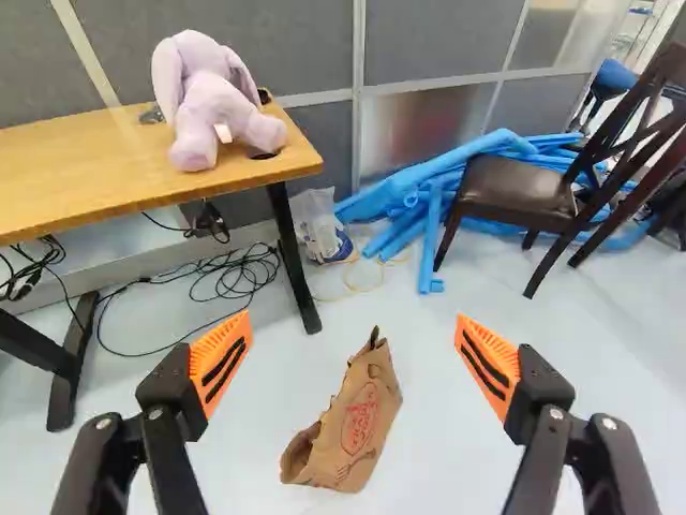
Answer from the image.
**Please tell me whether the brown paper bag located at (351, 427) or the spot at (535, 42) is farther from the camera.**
spot at (535, 42)

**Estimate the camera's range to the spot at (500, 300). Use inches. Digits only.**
45.8

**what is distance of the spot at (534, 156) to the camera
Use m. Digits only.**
1.466

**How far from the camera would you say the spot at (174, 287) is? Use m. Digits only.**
1.196

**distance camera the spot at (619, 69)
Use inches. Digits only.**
66.0

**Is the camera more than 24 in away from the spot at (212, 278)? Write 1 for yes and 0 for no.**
1

